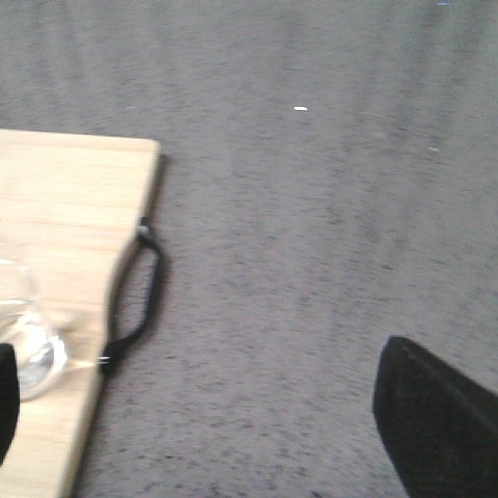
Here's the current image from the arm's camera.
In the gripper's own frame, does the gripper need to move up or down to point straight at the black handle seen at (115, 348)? down
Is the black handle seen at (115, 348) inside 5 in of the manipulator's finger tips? no
